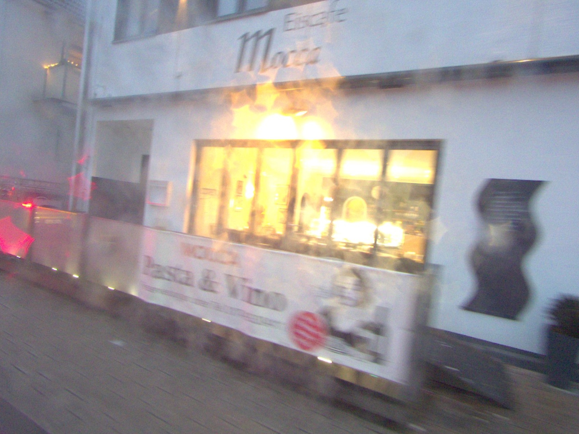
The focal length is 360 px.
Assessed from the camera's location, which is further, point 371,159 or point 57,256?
point 371,159

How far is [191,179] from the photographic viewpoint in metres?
6.76

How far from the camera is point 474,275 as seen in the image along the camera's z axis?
4519 millimetres

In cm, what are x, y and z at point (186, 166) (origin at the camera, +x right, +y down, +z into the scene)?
(-198, -93, 675)

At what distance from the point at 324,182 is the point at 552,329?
10.4 metres

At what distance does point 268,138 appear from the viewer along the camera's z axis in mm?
5964

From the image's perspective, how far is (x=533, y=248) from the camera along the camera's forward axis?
427 centimetres

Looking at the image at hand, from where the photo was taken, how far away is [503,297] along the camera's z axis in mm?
4325

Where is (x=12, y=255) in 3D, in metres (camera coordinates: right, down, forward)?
(-4.54, 0.60, 5.58)

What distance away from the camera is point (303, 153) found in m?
5.79

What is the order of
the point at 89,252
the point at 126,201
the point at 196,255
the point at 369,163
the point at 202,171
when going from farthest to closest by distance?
the point at 369,163, the point at 126,201, the point at 202,171, the point at 89,252, the point at 196,255

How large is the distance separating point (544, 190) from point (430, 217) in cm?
123

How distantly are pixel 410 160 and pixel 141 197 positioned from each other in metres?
6.62

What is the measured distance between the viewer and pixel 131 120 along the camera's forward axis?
297 inches

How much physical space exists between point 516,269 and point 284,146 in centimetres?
359

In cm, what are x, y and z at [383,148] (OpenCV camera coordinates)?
(132, -93, 517)

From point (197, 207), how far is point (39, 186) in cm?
855

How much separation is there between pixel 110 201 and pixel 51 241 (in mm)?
3667

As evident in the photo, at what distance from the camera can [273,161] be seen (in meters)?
11.0

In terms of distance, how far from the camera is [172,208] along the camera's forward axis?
6864mm

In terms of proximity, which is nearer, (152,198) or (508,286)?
(508,286)

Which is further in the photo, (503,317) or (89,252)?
(89,252)

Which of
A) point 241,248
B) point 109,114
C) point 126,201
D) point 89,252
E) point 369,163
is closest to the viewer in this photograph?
point 241,248
